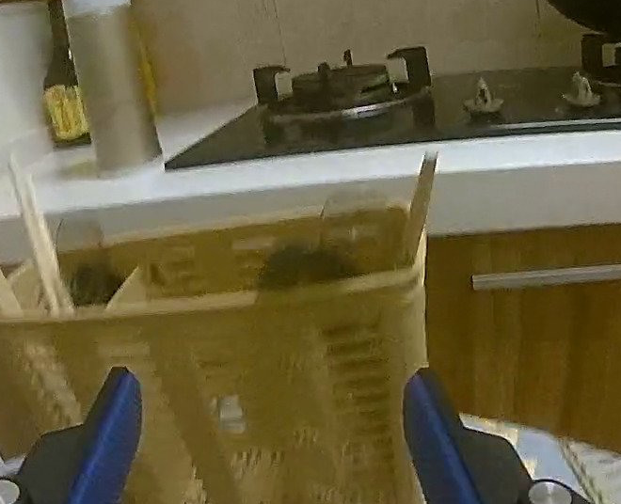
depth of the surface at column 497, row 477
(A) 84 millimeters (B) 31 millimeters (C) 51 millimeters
A

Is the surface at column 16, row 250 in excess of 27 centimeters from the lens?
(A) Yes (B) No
A

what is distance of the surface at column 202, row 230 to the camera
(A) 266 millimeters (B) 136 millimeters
A

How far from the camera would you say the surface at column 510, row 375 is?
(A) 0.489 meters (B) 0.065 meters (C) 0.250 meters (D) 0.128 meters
A

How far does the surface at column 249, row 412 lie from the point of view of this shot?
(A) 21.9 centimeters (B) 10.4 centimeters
A

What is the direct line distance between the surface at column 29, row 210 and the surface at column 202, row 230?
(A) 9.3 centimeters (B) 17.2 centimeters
A

